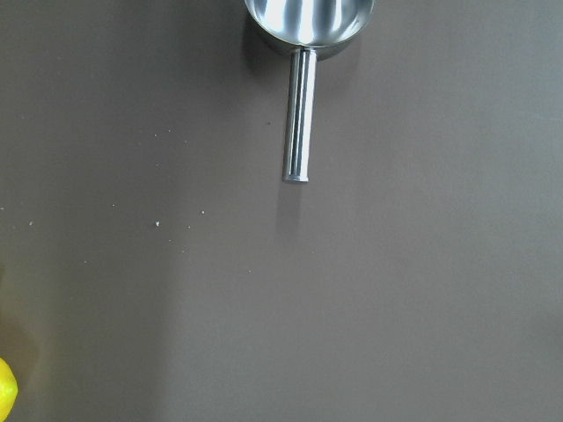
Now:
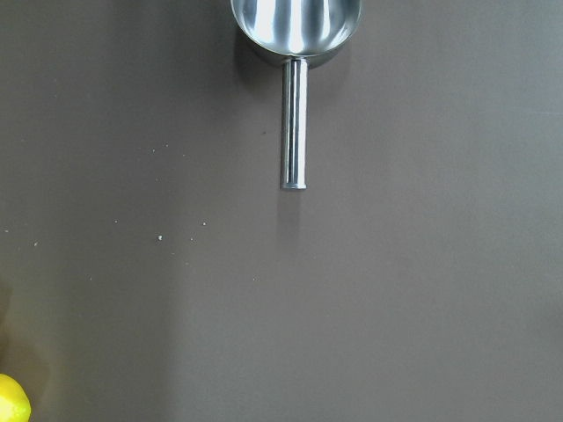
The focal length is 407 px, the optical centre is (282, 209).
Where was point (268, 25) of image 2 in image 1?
[279, 13]
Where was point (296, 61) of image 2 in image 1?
[306, 52]
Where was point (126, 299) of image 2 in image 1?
[120, 284]
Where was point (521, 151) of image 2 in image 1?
[526, 157]
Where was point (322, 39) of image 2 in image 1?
[333, 30]
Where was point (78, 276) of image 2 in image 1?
[73, 258]
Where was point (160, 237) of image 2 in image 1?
[158, 224]
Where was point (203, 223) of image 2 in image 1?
[202, 212]
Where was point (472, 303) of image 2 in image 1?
[469, 307]
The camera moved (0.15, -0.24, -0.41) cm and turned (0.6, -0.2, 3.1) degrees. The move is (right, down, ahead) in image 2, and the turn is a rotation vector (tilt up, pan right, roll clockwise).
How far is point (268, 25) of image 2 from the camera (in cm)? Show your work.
Match in image 1: (279, 13)
Lens distortion: small
Corrected for the turn = (279, 13) rotated by (-0.6, 0.2, -3.1) degrees = (270, 19)
Shift in y = 19 − 25 = -6 px, too small to triangulate
Estimated depth ≈ 31.6 cm
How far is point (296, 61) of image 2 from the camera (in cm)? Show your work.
Match in image 1: (306, 52)
Lens distortion: small
Corrected for the turn = (306, 52) rotated by (-0.6, 0.2, -3.1) degrees = (299, 56)
Shift in y = 56 − 61 = -5 px, too small to triangulate
Estimated depth ≈ 29.5 cm
